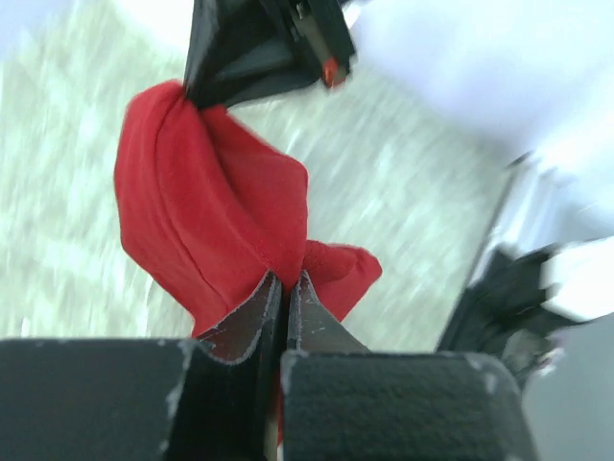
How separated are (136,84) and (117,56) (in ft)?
0.182

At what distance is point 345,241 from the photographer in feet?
1.672

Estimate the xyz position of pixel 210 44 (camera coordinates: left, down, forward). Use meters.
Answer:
(0.043, -0.085, 0.168)

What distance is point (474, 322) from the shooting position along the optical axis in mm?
502

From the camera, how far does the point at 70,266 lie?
42.4 centimetres

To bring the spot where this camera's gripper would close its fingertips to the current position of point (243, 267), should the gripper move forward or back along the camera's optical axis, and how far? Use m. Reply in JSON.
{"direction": "forward", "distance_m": 0.020}

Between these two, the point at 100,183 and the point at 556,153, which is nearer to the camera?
the point at 100,183

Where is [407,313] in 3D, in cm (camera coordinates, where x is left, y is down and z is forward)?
(-13.4, 10.6, 49.5)

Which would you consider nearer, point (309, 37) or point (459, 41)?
point (309, 37)

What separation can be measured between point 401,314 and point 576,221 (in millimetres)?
368

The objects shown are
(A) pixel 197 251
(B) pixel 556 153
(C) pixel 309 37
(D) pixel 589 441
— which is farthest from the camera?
(B) pixel 556 153

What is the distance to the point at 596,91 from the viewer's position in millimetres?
510

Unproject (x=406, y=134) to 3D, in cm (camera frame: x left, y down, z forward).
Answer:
(-15.9, -15.5, 59.2)

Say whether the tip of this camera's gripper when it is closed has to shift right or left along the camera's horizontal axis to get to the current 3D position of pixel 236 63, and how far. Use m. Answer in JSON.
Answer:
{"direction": "left", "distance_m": 0.028}

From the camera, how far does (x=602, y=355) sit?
0.540 meters

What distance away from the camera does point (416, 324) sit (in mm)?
493

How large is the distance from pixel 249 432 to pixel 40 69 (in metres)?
0.604

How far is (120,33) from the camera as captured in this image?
538 millimetres

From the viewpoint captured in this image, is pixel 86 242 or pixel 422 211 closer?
pixel 86 242

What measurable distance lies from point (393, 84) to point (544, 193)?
0.307 m

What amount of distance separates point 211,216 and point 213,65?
2.92 inches

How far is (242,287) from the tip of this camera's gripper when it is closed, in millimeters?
31

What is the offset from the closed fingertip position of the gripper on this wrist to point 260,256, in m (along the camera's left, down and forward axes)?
(0.013, -0.007, 0.011)

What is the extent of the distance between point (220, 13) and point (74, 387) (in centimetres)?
15.9

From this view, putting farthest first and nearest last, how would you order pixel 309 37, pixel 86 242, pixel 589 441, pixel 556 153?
pixel 556 153 > pixel 589 441 > pixel 86 242 > pixel 309 37

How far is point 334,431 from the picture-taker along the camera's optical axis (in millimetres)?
29

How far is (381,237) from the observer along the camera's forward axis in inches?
20.58
